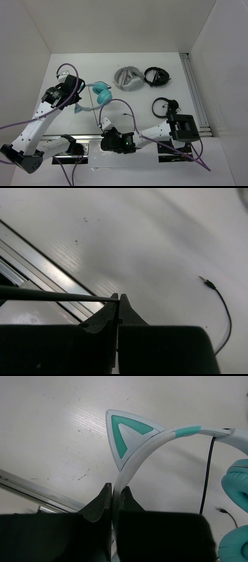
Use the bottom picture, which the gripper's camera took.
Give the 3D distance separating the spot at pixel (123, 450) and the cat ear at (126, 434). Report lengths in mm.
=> 12
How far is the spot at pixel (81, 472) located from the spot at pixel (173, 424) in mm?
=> 242
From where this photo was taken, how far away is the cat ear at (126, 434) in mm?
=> 115
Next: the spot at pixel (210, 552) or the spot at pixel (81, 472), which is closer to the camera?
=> spot at pixel (210, 552)
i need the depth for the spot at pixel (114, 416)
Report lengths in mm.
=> 112
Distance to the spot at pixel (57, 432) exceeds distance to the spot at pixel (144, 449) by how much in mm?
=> 232
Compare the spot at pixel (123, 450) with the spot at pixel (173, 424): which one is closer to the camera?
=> spot at pixel (123, 450)
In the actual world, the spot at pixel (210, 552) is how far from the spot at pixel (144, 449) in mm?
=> 93
